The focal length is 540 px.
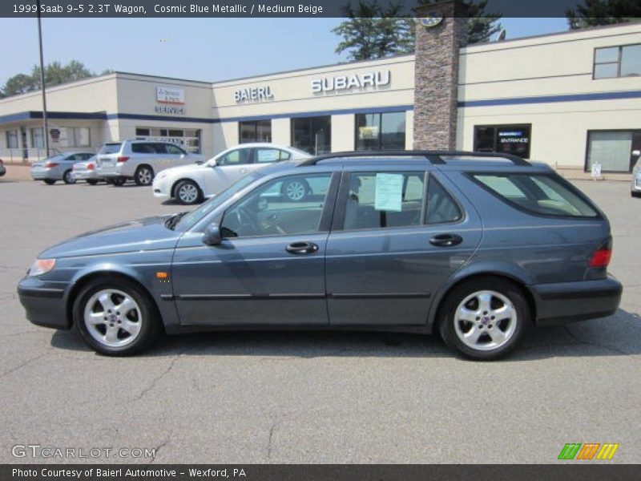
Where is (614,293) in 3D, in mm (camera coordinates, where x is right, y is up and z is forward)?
(2301, -411, 4246)

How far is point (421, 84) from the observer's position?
89.6 feet

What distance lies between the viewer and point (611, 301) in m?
4.26

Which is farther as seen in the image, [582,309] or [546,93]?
[546,93]

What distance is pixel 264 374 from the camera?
13.1 ft

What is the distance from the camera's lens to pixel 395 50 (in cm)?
5194

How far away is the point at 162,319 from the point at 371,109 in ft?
88.5

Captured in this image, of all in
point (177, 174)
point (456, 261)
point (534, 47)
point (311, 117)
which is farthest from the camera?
point (311, 117)

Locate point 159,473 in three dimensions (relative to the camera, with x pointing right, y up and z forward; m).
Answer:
(-0.84, -1.21, 2.82)

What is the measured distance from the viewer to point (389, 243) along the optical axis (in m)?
4.14

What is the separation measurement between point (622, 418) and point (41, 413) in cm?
360

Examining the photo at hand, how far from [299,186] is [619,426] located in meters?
2.77

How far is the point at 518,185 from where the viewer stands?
4.44 m

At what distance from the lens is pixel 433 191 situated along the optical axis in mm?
4301

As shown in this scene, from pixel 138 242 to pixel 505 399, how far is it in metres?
2.95

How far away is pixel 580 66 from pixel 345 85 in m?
12.2

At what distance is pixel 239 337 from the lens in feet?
15.8

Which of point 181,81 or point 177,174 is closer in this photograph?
point 177,174

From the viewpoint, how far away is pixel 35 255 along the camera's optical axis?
830cm

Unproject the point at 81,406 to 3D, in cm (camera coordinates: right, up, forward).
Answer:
(-155, -107, 352)

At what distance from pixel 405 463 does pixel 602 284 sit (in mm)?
2373

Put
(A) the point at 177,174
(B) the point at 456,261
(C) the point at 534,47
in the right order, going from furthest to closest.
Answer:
1. (C) the point at 534,47
2. (A) the point at 177,174
3. (B) the point at 456,261

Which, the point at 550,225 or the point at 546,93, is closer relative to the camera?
the point at 550,225
